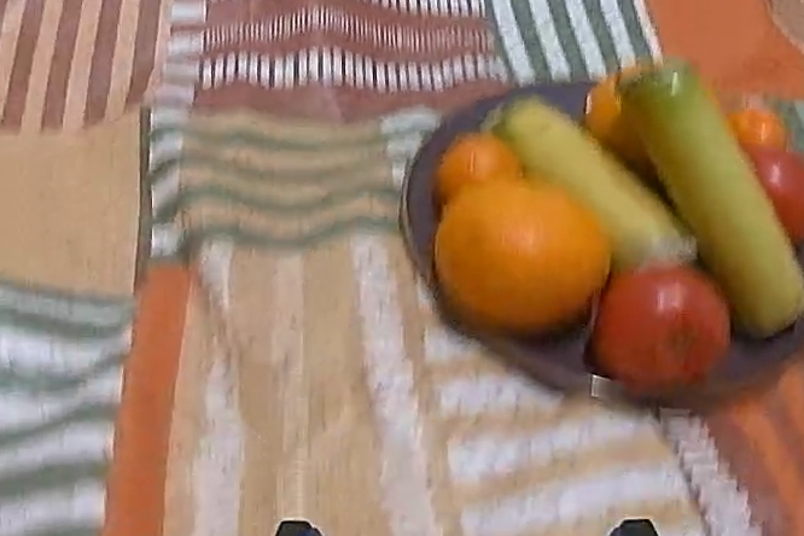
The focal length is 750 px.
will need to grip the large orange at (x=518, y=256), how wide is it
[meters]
0.061 m
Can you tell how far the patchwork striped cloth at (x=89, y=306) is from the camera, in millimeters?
265 mm
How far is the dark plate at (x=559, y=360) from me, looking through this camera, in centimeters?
26.2 cm
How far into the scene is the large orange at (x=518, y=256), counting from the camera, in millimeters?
246 mm
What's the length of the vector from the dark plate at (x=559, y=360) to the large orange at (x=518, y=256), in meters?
0.041 m
